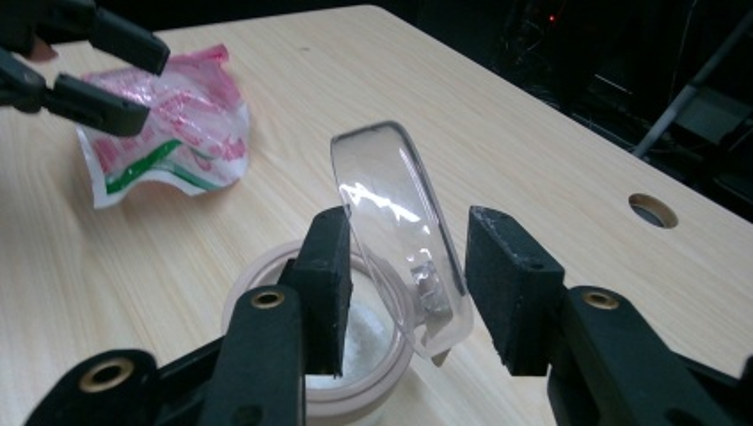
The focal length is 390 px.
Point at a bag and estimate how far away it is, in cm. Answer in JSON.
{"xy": [176, 125], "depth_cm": 29.5}
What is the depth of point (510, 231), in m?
0.088
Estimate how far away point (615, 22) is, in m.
1.356
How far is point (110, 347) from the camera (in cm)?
22.4
